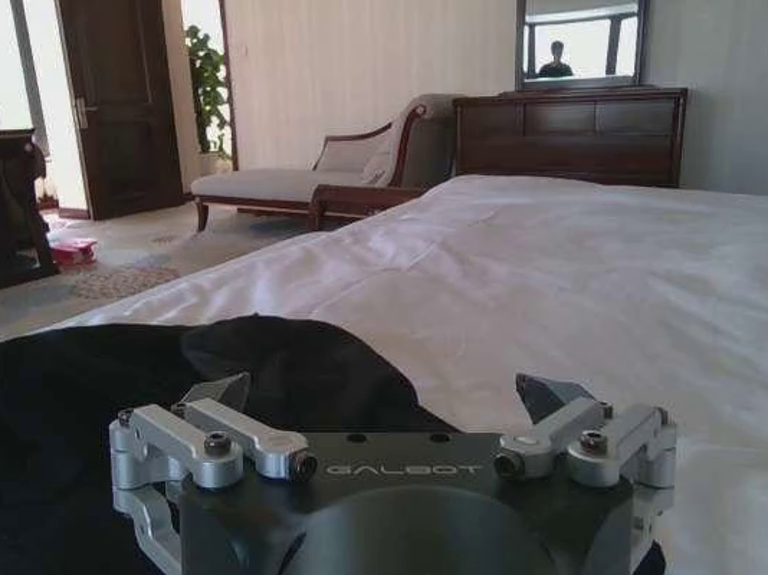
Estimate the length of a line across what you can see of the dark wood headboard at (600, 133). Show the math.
True size ≈ 112.8 cm
Edge pixels: (458, 126), (682, 138)
Size in pixels = √((682 − 458)² + (138 − 126)²) = 224 px
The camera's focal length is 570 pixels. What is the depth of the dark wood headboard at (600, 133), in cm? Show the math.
Depth = focal length × true size / size in pixels = 570 × 112.8 / 224 = 287.0 cm
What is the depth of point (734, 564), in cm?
29.6
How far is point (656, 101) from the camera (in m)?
2.695
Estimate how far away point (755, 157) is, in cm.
294.0
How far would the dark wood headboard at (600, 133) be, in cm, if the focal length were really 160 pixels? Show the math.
Depth = focal length × true size / size in pixels = 160 × 112.8 / 224 = 80.6 cm
